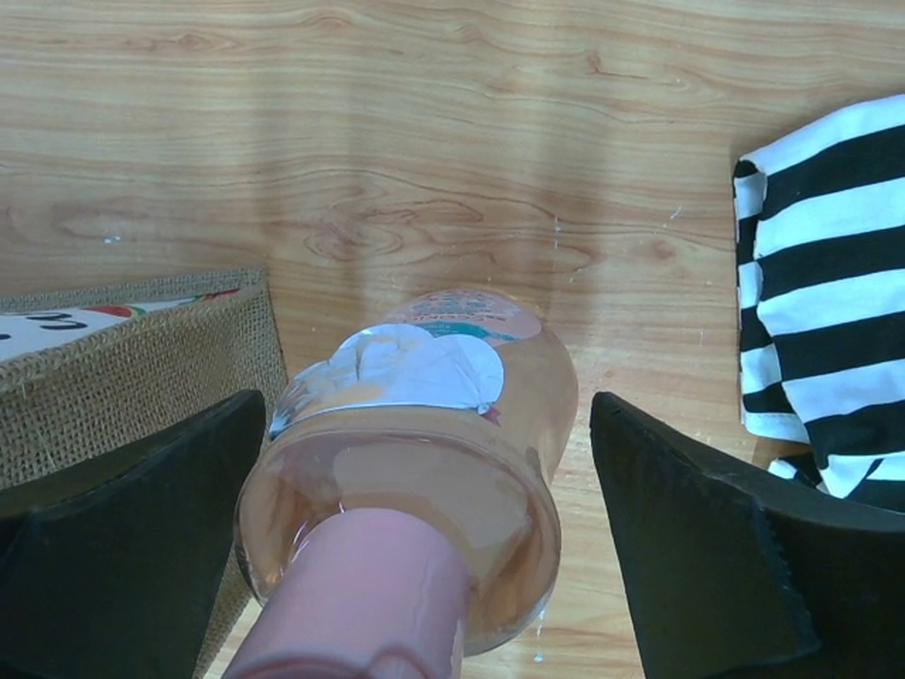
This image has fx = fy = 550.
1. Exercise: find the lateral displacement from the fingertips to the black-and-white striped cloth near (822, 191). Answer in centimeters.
Right by 15.6 cm.
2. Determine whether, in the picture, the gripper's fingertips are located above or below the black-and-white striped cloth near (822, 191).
Below.
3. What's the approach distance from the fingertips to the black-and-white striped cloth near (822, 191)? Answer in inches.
Roughly 4.1 in.
